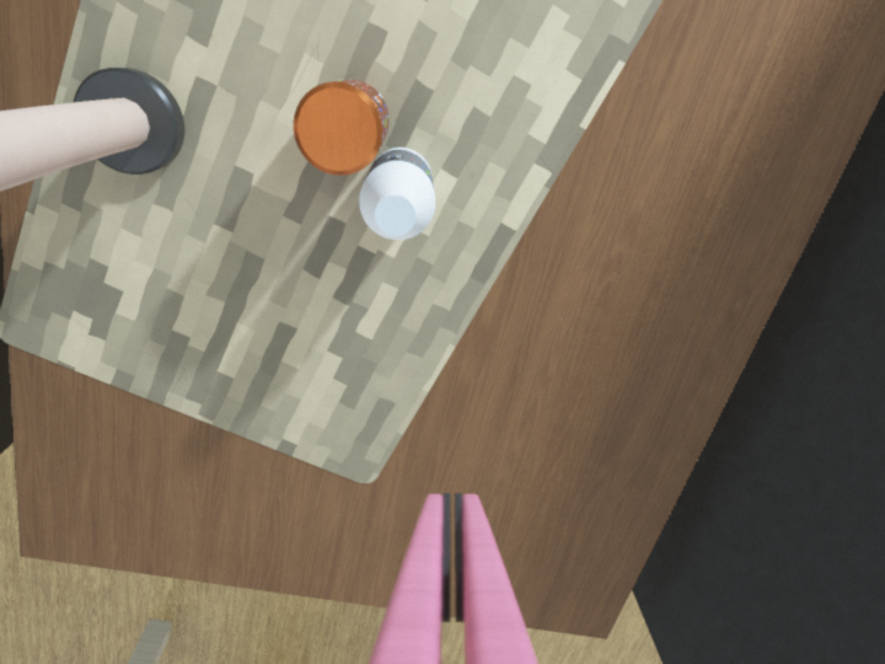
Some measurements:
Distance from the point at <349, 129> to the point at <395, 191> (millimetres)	55
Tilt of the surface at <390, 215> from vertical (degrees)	90
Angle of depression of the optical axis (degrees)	66
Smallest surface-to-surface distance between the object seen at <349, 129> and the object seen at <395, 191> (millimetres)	7
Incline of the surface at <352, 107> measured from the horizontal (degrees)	0
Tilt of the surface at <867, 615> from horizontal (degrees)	90
